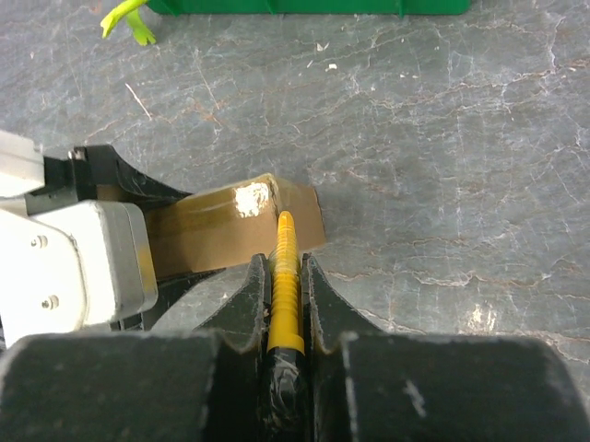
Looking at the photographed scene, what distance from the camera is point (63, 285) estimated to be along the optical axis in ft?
0.374

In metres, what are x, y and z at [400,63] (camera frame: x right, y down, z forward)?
(0.091, -0.135, 0.306)

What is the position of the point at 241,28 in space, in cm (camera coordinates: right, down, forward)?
(-5.4, -20.2, 37.4)

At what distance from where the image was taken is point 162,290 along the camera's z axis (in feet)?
0.698

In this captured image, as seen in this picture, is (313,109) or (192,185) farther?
(192,185)

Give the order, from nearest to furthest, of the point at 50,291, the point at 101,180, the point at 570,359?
the point at 50,291 < the point at 101,180 < the point at 570,359

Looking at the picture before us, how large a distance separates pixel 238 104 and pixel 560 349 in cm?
33.3

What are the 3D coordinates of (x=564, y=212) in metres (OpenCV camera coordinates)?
(0.188, -0.006, 0.247)

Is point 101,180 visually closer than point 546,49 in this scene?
Yes

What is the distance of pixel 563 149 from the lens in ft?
0.830

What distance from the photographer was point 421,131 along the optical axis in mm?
291

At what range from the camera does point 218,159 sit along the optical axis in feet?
1.182

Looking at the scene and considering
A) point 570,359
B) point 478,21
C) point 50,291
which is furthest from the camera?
point 478,21

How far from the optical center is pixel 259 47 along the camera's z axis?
1.187 ft

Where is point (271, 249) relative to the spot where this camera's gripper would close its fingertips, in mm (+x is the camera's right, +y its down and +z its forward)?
(-11, -1, 73)

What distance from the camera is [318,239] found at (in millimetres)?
289

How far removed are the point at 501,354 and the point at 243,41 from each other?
1.303 ft

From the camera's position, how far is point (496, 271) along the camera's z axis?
25.7cm

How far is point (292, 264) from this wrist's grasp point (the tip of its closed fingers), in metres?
0.016

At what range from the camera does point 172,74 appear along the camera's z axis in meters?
0.400

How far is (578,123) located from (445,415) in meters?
0.303

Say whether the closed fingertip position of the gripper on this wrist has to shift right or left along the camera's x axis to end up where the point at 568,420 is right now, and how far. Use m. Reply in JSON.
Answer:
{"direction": "right", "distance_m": 0.026}

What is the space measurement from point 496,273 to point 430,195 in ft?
0.242

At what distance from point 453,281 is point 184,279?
193 millimetres

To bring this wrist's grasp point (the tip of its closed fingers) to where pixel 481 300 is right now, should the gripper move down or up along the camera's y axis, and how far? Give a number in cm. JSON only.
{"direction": "down", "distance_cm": 3.9}

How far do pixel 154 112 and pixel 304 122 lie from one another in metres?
0.183
